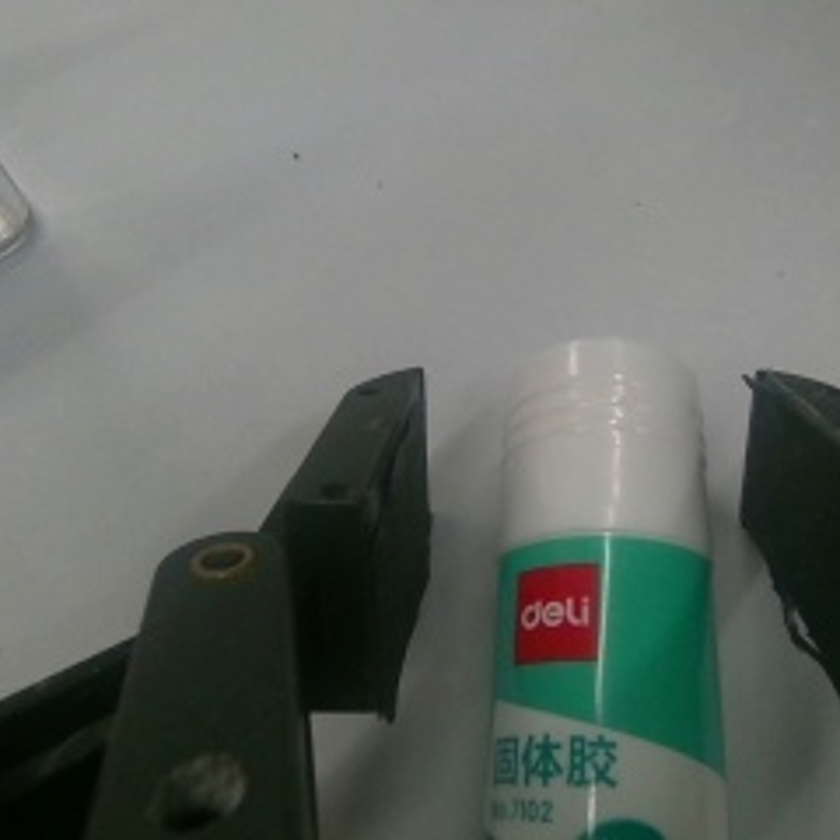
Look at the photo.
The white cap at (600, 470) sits 8 centimeters from the camera.
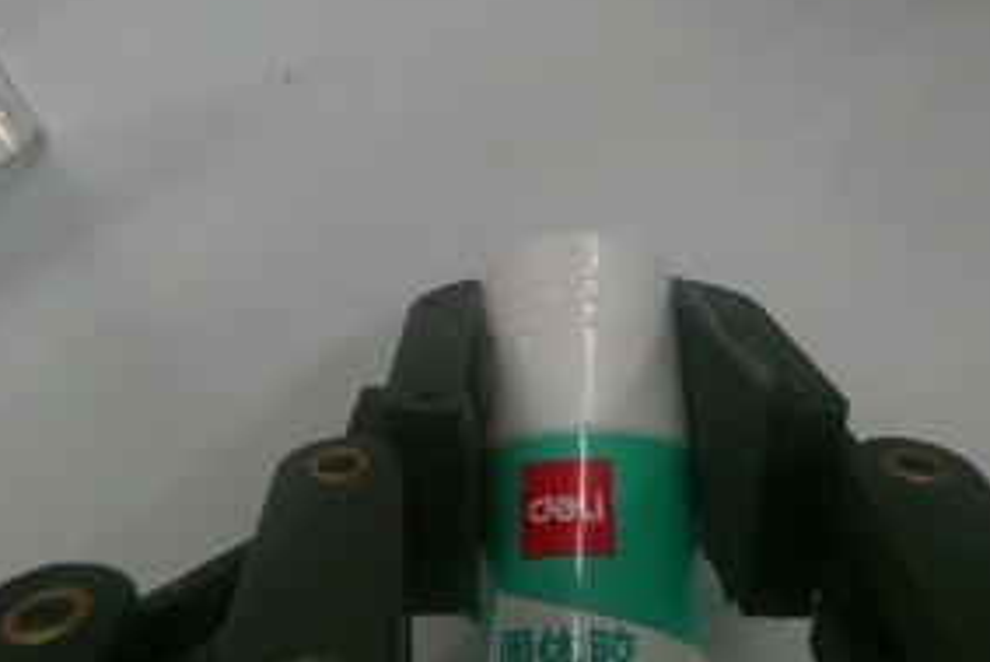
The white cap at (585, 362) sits 8 centimeters from the camera.
